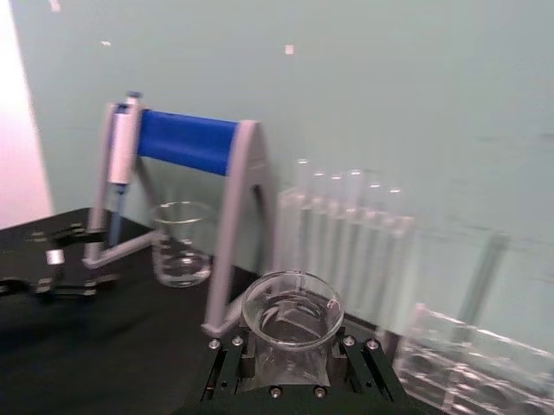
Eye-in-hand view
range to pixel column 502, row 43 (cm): 31.8
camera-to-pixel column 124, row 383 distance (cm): 37.1
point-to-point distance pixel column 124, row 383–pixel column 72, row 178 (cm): 70.8
